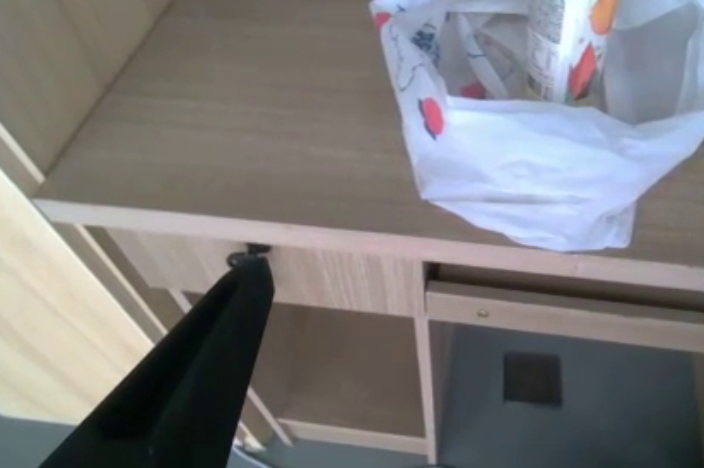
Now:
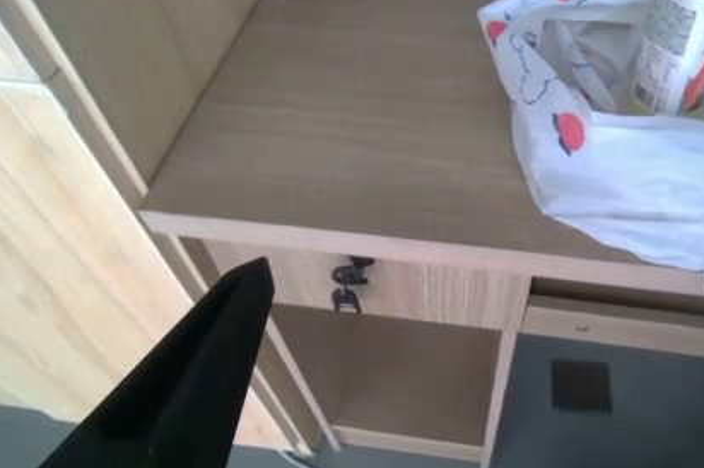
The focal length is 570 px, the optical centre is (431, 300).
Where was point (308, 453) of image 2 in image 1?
[258, 447]
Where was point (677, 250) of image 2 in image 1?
[545, 231]
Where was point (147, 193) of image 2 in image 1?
[44, 182]
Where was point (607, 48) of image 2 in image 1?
[510, 40]
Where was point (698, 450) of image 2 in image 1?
[645, 441]
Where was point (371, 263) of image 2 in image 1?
[268, 250]
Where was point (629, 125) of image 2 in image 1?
[486, 109]
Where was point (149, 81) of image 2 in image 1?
[43, 72]
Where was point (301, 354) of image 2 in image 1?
hidden
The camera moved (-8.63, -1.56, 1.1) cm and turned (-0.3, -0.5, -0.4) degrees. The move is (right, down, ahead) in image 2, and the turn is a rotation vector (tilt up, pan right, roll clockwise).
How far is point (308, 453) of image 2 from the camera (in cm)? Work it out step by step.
In image 1: (258, 447)
Lens distortion: small
Corrected for the turn = (258, 447) rotated by (0.3, 0.5, 0.4) degrees = (263, 442)
Disparity in x = 263 - 308 = -45 px
Pixels from centre = 263 - 431 = -168 px
Depth = (focal length · move right - pixels from centre · move ahead) / disparity = (570 · (-8.63) - (-168) · 1.1) / (-45) = (-4919.1 - (-184.8)) / (-45) = -4734.3 / (-45) = 105.2 cm
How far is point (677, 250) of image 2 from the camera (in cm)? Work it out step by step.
In image 1: (545, 231)
Lens distortion: small
Corrected for the turn = (545, 231) rotated by (0.3, 0.5, 0.4) degrees = (551, 229)
Disparity in x = 551 - 677 = -126 px
Pixels from centre = 551 - 431 = 120 px
Depth = (focal length · move right - pixels from centre · move ahead) / disparity = (570 · (-8.63) - 120 · 1.1) / (-126) = (-4919.1 - 132) / (-126) = -5051.1 / (-126) = 40.1 cm
